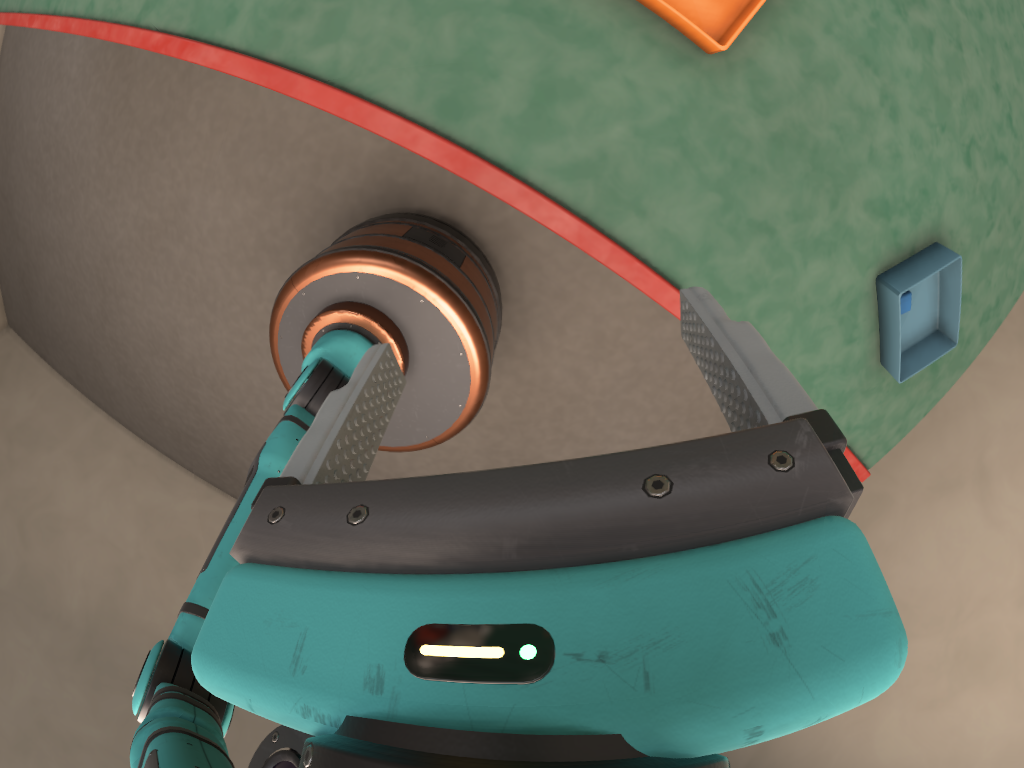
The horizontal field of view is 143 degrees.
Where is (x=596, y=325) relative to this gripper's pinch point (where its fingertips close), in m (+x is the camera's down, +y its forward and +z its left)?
(-0.177, 1.189, -0.273)

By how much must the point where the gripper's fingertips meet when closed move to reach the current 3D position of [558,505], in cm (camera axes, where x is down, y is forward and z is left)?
(3.6, -9.2, 0.1)

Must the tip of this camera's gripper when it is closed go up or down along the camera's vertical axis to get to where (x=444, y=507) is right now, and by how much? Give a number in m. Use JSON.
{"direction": "down", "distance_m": 0.038}

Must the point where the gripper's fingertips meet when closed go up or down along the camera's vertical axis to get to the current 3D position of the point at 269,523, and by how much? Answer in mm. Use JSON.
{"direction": "down", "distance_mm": 45}

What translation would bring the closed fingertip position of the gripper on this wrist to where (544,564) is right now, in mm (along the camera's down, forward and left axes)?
(42, -99, 4)

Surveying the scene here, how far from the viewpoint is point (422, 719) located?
0.118 feet

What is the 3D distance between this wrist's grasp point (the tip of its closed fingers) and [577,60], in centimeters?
36.4

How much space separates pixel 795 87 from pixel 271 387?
1914mm

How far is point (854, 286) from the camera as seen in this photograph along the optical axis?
1.430 feet

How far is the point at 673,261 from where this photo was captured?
452 mm

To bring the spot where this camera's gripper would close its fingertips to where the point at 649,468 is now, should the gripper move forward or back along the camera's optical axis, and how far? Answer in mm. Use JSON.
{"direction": "back", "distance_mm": 91}

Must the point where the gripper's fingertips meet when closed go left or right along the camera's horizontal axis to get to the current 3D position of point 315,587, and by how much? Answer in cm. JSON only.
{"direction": "left", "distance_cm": 3.9}

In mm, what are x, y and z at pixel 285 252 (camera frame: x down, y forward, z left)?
(-455, 1225, 784)

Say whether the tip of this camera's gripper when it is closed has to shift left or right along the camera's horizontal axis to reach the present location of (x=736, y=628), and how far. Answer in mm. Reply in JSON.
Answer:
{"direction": "right", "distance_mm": 18}

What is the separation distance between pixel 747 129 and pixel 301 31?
0.52 m

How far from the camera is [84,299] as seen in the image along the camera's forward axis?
4.361 feet

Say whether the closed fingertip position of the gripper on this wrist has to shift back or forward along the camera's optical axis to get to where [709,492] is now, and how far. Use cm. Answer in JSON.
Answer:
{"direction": "back", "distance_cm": 9.8}

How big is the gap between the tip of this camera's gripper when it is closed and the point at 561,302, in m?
1.18

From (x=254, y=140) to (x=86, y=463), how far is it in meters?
2.34

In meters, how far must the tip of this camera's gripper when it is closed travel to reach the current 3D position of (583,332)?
1.24
